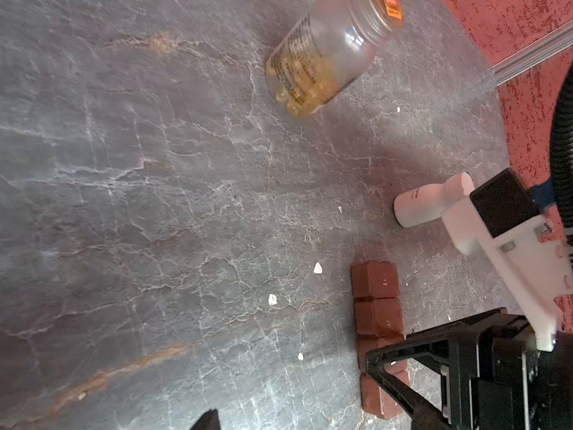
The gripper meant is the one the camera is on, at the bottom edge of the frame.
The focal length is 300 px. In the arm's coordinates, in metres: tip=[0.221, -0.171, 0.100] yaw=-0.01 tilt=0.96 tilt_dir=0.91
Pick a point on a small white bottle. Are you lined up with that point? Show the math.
Small white bottle: pixel (427, 205)
Going straight down, the gripper lands at: (199, 389)
Offset right in the picture: about 0.196 m
Offset up in the picture: about 0.143 m
Picture right, in the arm's axes = (cos(yaw), sin(yaw)) = (cos(-0.01), sin(-0.01)) = (1.000, -0.010)
Picture up, in the arm's axes = (-sin(yaw), cos(yaw)) = (0.010, 1.000)
Move = offset right * picture right + offset up * picture up = 0.196 * (1.000, -0.010) + 0.143 * (0.010, 1.000) = (0.197, 0.141) m
Target = tip + move = (0.221, -0.171) + (0.197, 0.141) = (0.418, -0.030) m
Distance to move = sqrt(0.197^2 + 0.141^2) = 0.242 m
Lined up (within 0.02 m)? 0.242 >= 0.02, so no
